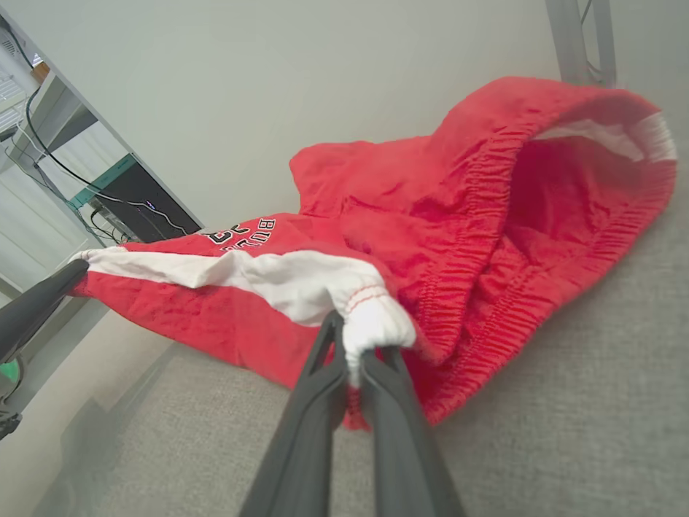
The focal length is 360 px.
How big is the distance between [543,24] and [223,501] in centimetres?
61.5

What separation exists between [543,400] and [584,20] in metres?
0.546

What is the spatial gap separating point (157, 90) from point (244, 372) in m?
0.818

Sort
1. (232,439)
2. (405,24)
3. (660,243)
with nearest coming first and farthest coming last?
(660,243) < (232,439) < (405,24)

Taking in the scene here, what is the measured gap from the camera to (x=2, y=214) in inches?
84.69

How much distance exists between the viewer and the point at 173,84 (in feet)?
2.583

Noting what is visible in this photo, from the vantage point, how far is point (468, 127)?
0.157m

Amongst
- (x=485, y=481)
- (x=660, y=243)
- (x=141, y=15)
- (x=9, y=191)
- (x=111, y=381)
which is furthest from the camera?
(x=9, y=191)

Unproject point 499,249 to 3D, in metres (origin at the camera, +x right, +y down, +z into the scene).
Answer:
(0.059, -0.003, 0.137)

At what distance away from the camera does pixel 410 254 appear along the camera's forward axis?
0.472 feet

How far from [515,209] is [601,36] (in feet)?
1.548

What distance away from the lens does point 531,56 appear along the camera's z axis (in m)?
0.505

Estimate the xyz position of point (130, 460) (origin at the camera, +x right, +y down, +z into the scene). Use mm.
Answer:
(-140, 132, 223)

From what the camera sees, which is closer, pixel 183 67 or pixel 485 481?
pixel 485 481

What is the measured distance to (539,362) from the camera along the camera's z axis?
126 mm

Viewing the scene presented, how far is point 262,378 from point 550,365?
0.149 meters

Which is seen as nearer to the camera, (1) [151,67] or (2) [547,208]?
(2) [547,208]

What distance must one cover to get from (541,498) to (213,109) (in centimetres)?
86.4

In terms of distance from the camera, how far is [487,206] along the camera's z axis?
13.9 cm

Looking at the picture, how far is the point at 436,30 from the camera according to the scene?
1.747 ft

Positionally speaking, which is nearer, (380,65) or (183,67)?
(380,65)

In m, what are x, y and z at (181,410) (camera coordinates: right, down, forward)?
(-0.107, 0.100, 0.228)

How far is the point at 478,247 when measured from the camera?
13.5cm
